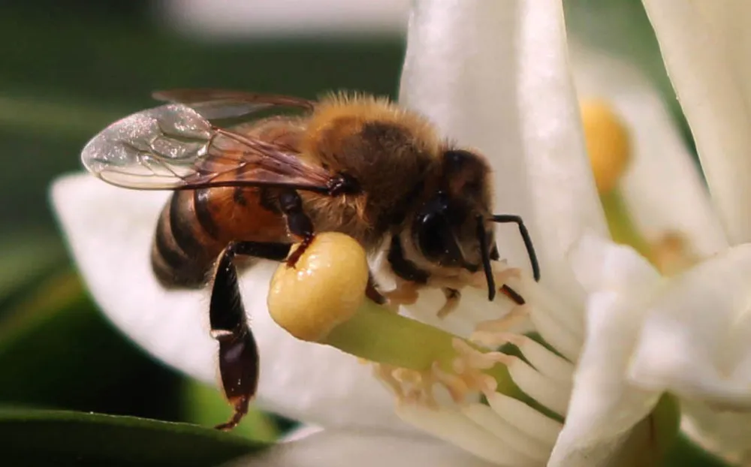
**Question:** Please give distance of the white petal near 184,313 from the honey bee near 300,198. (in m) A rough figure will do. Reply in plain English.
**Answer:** Taking depth into account, the white petal near 184,313 and the honey bee near 300,198 are 0.01 m apart.

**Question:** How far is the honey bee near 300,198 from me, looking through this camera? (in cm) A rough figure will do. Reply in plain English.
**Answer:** The distance between the lens and the honey bee near 300,198 is 5 cm.

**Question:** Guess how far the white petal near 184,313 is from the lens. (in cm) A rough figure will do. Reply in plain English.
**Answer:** The white petal near 184,313 has a depth from the camera of 6 cm.

